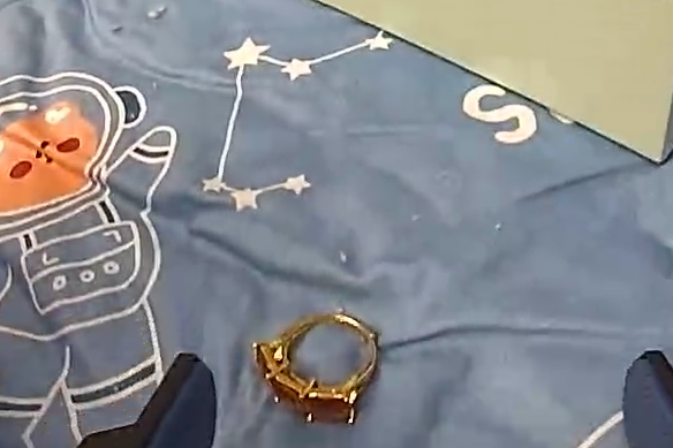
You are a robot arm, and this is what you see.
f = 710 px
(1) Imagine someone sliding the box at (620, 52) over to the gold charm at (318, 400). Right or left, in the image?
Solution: Left.
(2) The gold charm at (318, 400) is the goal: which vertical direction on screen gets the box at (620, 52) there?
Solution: Down.
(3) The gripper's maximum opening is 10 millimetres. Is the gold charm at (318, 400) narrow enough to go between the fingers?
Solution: No.
